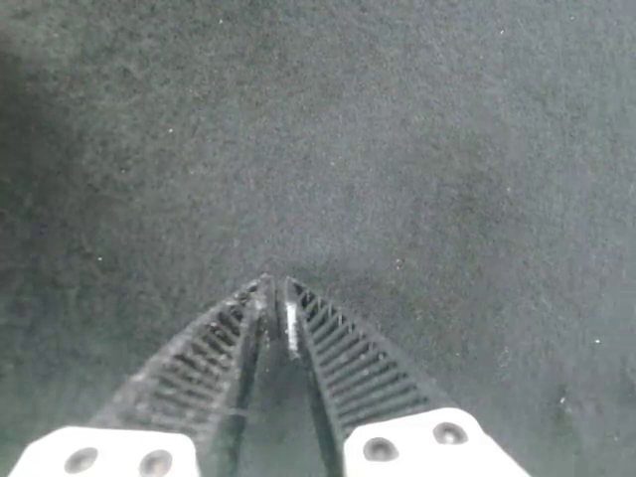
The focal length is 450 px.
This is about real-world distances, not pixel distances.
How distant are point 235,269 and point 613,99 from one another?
0.213 metres

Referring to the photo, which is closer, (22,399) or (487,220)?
(22,399)

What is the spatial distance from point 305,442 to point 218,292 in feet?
0.189

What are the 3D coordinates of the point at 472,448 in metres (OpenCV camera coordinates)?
(0.027, 0.036, 0.075)

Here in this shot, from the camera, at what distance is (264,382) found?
14.5 cm

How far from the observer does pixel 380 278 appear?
0.169m

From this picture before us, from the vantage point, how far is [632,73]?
0.784ft

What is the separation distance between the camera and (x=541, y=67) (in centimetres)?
21.4

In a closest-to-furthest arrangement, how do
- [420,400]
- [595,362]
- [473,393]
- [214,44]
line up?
1. [420,400]
2. [214,44]
3. [473,393]
4. [595,362]

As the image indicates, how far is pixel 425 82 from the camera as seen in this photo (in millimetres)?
188

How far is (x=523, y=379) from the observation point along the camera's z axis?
7.38 inches

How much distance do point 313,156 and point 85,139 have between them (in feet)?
0.243

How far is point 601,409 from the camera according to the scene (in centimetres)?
20.2

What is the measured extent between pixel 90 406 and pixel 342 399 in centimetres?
8.3

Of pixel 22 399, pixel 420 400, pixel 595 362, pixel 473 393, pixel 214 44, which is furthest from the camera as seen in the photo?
pixel 595 362

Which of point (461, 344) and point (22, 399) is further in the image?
point (461, 344)

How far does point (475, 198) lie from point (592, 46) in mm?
116

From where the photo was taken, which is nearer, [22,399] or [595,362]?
[22,399]

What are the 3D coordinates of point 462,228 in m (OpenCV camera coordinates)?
(0.062, -0.002, 0.186)

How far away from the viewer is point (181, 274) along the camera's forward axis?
14.3cm

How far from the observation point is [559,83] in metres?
0.217

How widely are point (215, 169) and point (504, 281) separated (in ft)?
0.416

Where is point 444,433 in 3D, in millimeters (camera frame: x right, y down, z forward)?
(23, 36, 80)
